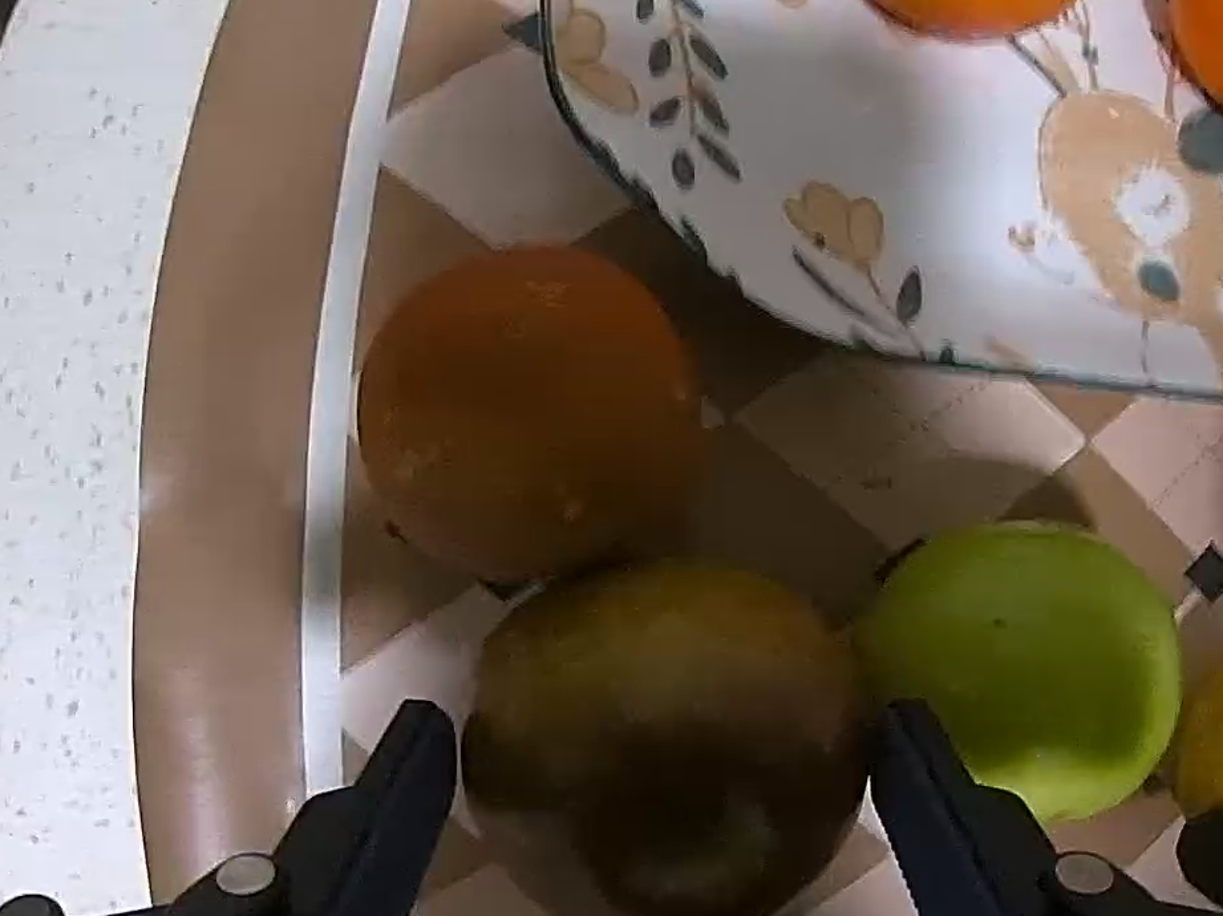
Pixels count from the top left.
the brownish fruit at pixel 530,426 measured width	0.052 m.
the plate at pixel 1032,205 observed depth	0.161 m.
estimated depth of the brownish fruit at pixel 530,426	0.108 m.
